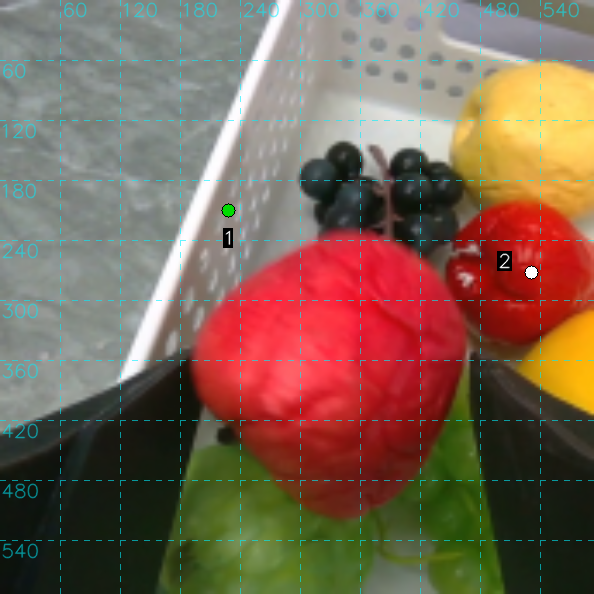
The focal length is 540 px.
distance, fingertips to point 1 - 7.2 cm
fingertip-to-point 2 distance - 9.6 cm
